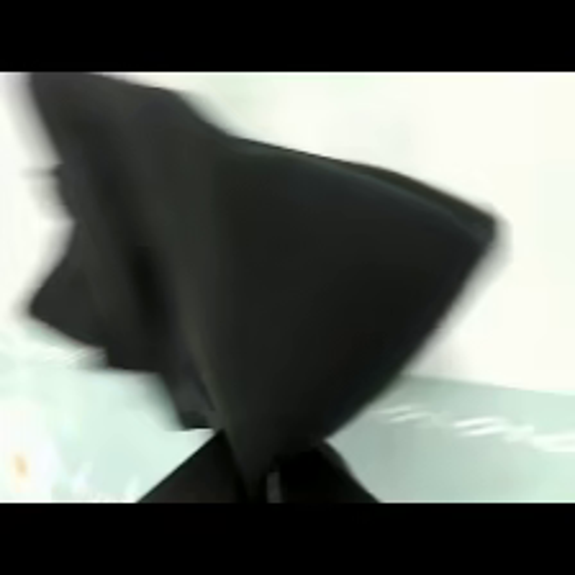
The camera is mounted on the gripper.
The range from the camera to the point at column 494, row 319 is 24.3 cm.
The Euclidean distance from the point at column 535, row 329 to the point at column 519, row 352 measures 1.2 cm.
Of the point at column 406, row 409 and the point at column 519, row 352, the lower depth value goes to the point at column 519, row 352.
